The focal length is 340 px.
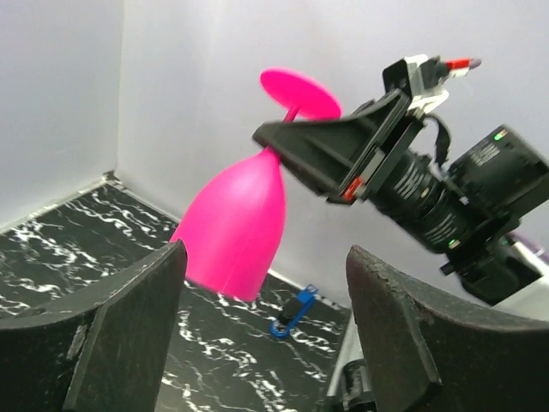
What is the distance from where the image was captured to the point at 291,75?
9.90 inches

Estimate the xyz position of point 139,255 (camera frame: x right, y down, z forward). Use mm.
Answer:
(-282, 103, 734)

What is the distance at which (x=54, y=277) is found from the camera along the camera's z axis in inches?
24.85

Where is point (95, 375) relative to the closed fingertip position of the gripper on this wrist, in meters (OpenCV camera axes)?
(-0.037, 0.019, -0.075)

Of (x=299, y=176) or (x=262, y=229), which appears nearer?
(x=262, y=229)

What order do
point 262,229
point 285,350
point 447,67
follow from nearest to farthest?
1. point 262,229
2. point 447,67
3. point 285,350

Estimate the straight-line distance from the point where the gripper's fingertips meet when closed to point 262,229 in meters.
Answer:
0.095

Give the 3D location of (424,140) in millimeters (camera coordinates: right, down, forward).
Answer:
(269, -117, 577)

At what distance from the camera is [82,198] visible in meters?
0.827

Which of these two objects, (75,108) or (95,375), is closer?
(95,375)

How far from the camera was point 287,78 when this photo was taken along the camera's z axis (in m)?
0.254

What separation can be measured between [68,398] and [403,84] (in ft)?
1.014

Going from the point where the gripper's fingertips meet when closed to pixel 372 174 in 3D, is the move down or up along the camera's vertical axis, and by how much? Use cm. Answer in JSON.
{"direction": "up", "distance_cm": 4.5}

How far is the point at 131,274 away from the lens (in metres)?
0.104

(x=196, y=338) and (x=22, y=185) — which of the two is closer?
(x=196, y=338)

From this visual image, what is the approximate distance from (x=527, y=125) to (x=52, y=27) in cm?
83.4

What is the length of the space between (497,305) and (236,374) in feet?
1.410

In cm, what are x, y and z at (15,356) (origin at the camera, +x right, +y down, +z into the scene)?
(-3.9, 2.3, 5.2)

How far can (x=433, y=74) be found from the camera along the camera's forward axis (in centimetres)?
28.2

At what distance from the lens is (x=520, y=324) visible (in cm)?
6.2

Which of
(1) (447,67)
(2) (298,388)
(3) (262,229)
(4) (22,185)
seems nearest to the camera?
(3) (262,229)

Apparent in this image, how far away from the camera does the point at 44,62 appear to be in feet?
2.092

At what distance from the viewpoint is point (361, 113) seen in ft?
0.879

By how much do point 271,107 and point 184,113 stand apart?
0.222m

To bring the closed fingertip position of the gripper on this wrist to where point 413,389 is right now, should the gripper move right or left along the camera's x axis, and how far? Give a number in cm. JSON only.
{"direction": "right", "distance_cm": 3.7}

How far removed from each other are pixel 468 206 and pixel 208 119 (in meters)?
0.575

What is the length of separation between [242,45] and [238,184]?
48.2 centimetres
